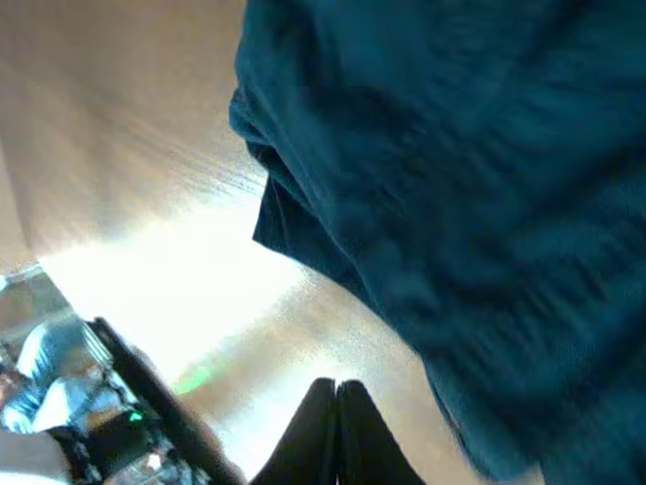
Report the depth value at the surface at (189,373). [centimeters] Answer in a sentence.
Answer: Looking through the camera, the surface at (189,373) is about 47.7 centimetres away.
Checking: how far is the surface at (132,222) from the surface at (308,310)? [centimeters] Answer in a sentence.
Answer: The segment joining the surface at (132,222) and the surface at (308,310) has a length of 27.2 centimetres.
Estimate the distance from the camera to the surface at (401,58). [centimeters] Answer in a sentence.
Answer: The surface at (401,58) appears at a camera distance of 18.2 centimetres.
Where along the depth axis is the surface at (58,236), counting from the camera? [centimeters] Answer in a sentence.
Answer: In camera coordinates, the surface at (58,236) has a depth of 71.1 centimetres.
